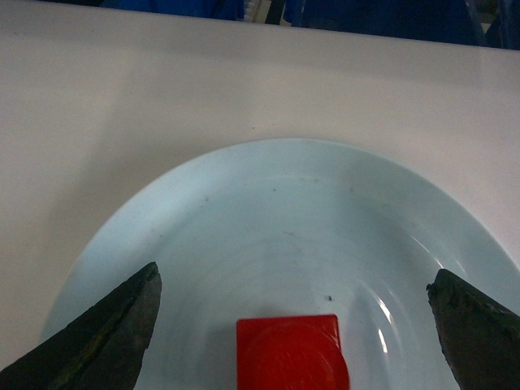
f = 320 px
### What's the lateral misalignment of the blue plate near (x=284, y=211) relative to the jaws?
left 0.2 centimeters

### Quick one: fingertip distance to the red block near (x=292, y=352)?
2.6 centimeters

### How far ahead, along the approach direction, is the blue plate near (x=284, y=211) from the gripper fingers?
4.9 centimeters

